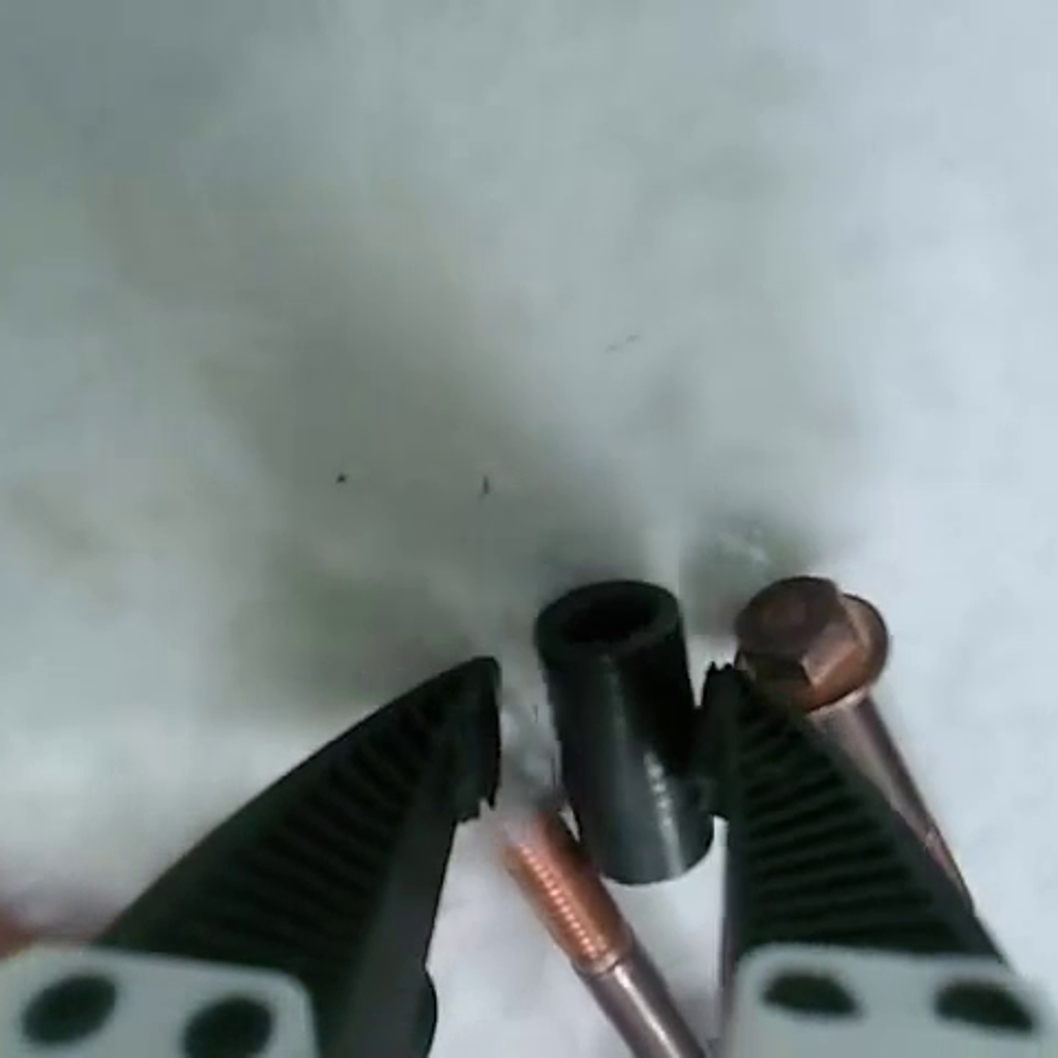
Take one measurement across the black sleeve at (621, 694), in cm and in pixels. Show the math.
Real span ≈ 3.6 cm
Opposite edges: (601, 582), (655, 883)
Span in pixels = √((655 - 601)² + (883 - 582)²) = 306 px
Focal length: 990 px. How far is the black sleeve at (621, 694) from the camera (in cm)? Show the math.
Depth = focal length × real span / span in pixels = 990 × 3.6 / 306 = 11.6 cm
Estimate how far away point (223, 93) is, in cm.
8.8
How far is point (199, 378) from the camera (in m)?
0.095
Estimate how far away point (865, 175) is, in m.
0.114
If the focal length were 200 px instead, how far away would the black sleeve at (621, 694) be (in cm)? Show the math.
Depth = focal length × real span / span in pixels = 200 × 3.6 / 306 = 2.4 cm
